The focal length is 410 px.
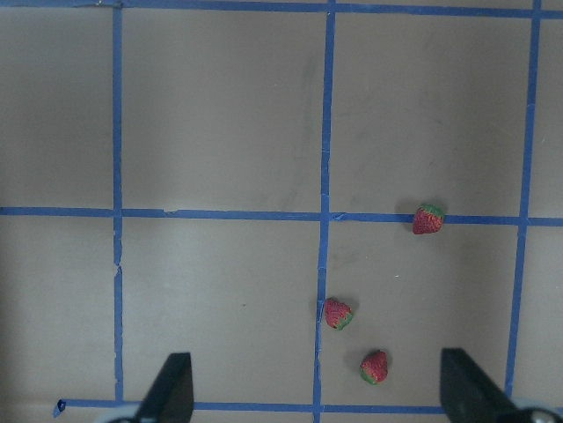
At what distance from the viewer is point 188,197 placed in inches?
18.80

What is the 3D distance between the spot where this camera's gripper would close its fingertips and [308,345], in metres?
0.356

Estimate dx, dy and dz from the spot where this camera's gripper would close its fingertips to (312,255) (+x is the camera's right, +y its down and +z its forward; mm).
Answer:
(23, -7, 326)

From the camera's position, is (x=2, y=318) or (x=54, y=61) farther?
(x=2, y=318)

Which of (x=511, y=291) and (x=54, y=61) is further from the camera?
(x=511, y=291)

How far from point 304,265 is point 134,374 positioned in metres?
0.250

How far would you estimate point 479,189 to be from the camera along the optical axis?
18.84 inches

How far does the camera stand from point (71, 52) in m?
0.458

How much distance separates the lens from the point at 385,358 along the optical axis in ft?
1.614

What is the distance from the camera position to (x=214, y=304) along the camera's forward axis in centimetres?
49.3

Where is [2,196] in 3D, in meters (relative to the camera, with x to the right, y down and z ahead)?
(-0.328, -0.019, 0.476)

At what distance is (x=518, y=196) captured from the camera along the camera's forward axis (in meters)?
0.479

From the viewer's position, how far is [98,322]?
494 mm

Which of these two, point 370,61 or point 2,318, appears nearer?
point 370,61

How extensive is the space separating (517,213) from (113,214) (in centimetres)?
47.5

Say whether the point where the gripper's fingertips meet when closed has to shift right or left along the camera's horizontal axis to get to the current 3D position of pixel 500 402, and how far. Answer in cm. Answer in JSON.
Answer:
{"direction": "right", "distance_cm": 4.7}

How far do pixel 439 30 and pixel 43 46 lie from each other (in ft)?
1.459

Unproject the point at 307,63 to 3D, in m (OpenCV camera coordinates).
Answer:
(0.028, -0.169, 0.461)

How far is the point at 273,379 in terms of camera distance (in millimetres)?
505

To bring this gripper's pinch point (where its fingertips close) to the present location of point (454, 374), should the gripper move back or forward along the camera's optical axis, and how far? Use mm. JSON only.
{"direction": "back", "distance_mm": 27}

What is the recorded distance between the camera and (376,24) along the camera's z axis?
0.456 meters

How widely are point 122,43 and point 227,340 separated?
0.365 meters

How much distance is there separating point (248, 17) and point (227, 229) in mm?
240

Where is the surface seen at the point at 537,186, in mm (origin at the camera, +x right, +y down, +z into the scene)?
(298, -31, 478)

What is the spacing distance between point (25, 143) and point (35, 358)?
26.0cm
